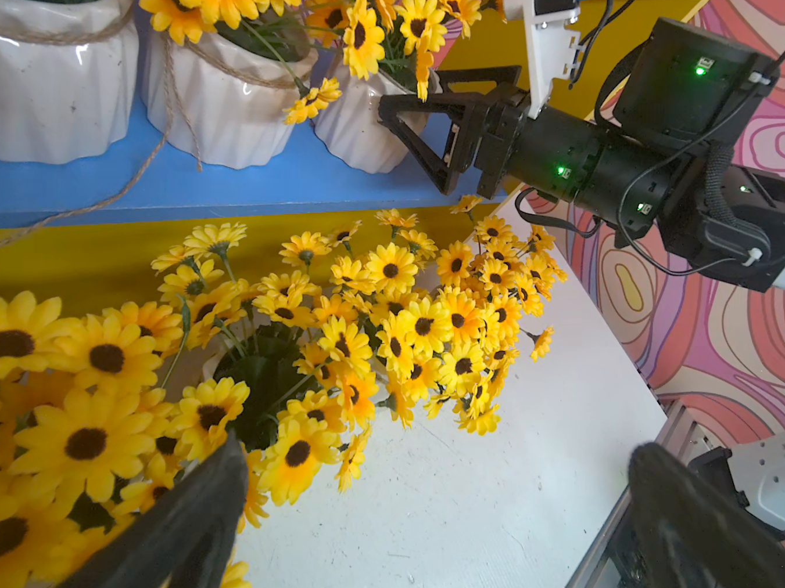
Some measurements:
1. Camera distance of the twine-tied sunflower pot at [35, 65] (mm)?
About 160 millimeters.
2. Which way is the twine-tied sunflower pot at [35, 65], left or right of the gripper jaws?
Left.
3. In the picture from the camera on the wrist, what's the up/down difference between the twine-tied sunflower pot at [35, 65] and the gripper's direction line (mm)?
Up 77 millimeters.
